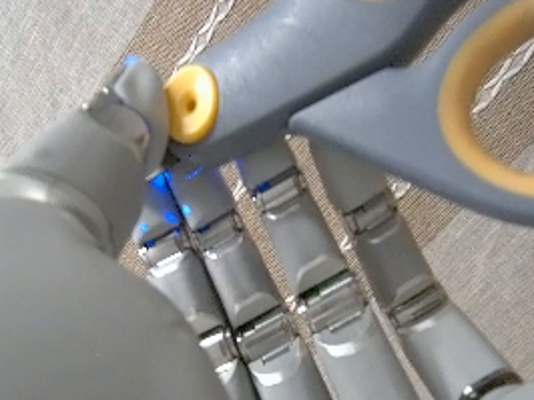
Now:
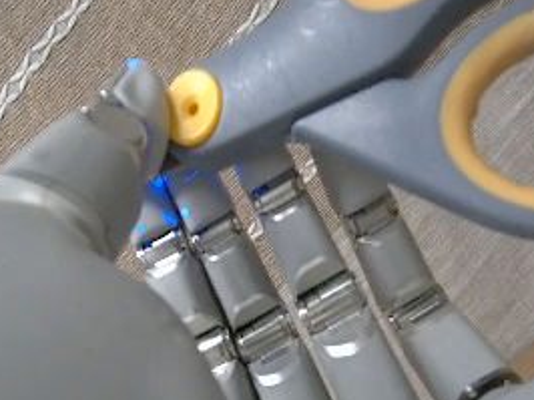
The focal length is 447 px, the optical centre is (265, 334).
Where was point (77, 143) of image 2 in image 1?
moved
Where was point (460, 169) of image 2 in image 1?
moved
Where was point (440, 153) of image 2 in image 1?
moved
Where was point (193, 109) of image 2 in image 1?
moved
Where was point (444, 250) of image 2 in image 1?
out of view
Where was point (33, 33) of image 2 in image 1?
out of view
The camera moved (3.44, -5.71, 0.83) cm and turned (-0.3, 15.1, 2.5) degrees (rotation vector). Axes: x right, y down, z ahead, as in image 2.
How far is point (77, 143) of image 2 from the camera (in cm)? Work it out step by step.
In image 1: it moved, so can't triangulate
Depth by eye ≈ 8.4 cm
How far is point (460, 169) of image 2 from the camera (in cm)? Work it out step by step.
In image 1: it moved, so can't triangulate
Depth by eye ≈ 8.6 cm
